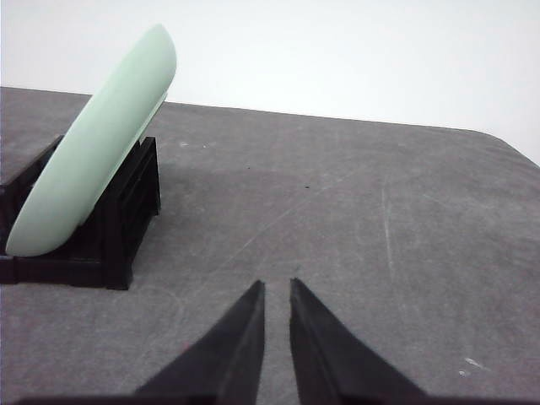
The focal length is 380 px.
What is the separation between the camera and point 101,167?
0.727ft

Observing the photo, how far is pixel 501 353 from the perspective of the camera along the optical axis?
0.28m

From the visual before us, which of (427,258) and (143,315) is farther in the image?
(427,258)

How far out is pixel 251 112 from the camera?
2.299 ft

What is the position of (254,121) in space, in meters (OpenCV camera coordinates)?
(-0.040, -0.139, 0.659)

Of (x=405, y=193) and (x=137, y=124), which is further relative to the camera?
(x=405, y=193)

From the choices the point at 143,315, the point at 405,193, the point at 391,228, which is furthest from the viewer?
the point at 405,193

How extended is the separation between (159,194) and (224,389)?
338 mm

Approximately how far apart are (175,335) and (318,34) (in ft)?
1.83

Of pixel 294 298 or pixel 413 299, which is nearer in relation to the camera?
pixel 294 298

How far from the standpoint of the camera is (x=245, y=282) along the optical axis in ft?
1.02

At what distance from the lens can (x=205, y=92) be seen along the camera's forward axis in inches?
27.26

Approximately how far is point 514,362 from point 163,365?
0.787ft

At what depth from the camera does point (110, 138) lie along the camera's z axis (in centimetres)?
21.7

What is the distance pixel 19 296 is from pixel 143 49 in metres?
0.20

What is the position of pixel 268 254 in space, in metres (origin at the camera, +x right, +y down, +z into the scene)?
(-0.008, 0.048, 0.346)

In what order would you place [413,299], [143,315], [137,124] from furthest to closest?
[413,299] → [143,315] → [137,124]

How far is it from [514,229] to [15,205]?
477 mm

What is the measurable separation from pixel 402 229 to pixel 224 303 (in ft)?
0.70

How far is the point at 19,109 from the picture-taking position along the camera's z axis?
59.1 cm

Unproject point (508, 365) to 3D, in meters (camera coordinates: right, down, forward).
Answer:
(0.161, 0.114, 0.266)

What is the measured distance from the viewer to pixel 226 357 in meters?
0.08

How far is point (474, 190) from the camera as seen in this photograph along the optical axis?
509 millimetres
